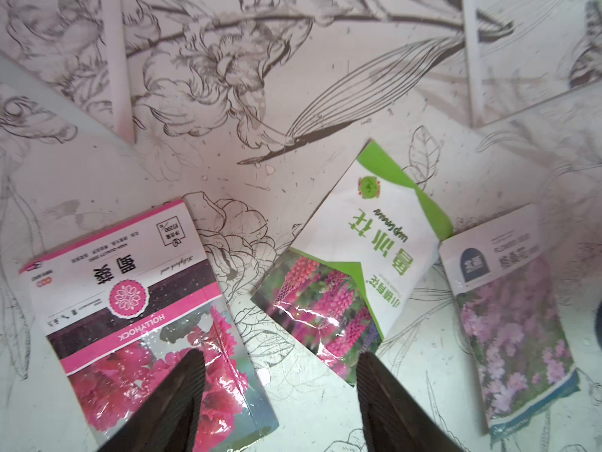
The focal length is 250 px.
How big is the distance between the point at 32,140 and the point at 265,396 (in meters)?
0.226

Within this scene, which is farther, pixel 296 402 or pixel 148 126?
pixel 296 402

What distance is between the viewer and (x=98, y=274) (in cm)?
15.5

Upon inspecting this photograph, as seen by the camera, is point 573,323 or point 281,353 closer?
point 281,353

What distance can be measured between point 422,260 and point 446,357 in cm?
8.2

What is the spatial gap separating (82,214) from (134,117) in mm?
70

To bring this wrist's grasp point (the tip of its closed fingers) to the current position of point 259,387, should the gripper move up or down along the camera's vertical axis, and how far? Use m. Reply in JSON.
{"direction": "down", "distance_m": 0.061}

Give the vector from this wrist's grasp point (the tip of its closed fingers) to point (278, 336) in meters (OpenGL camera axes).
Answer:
(-0.011, -0.029, -0.096)

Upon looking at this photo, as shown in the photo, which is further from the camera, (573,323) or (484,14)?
(573,323)

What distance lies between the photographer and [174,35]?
0.170m

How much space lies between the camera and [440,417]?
22.5cm

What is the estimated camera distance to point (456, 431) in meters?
0.229

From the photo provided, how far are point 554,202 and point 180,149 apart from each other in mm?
330

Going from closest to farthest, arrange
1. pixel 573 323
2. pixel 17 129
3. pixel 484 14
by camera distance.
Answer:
pixel 17 129 → pixel 484 14 → pixel 573 323

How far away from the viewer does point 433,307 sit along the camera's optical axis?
222 mm

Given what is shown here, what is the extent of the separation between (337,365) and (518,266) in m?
0.185

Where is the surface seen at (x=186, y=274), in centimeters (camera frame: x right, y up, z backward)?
(-8.0, -3.1, -17.1)

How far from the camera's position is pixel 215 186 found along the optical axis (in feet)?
0.585

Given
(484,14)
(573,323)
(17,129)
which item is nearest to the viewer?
(17,129)

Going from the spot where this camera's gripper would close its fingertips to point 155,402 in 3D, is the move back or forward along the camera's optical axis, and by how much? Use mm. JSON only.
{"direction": "back", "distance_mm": 29}

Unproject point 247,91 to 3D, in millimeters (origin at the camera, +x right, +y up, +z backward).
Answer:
(-40, 93, -183)

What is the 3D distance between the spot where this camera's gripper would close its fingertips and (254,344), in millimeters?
101

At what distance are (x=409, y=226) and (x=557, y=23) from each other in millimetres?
236

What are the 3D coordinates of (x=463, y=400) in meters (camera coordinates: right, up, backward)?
(0.138, -0.140, -0.230)

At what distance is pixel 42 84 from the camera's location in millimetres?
151

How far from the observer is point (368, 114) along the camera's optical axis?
207 millimetres

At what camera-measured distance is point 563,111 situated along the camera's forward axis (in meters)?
0.254
